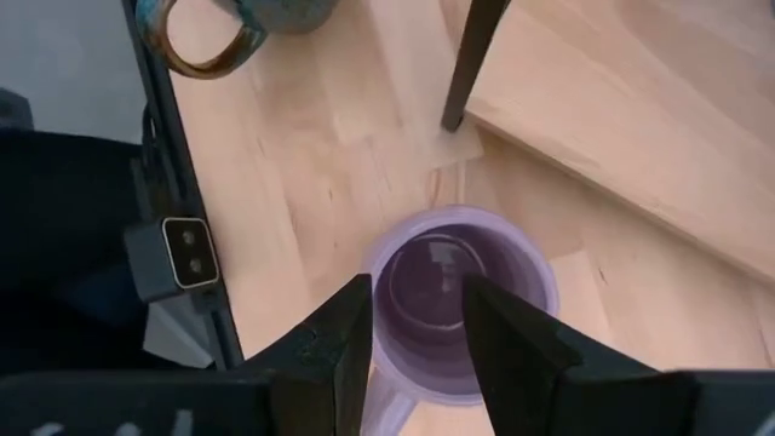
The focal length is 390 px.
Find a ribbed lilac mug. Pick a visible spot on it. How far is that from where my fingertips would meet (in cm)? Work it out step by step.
Where the fingertips would meet: pixel (422, 287), depth ≈ 10.9 cm
Ribbed lilac mug: pixel (418, 322), depth ≈ 26.2 cm
Ahead = object depth - fingertip depth = 26.2 - 10.9 = 15.3 cm
Right of the fingertips ≈ 1.2 cm
Down from the fingertips ≈ 5.0 cm
Total distance = sqrt(ahead^2 + right^2 + down^2) = sqrt(15.3^2 + 1.2^2 + 5.0^2) = 16.1 cm
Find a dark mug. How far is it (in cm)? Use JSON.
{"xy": [283, 23], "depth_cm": 23.2}
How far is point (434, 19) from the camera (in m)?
0.27
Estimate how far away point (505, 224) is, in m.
0.16
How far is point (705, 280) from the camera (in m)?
0.26
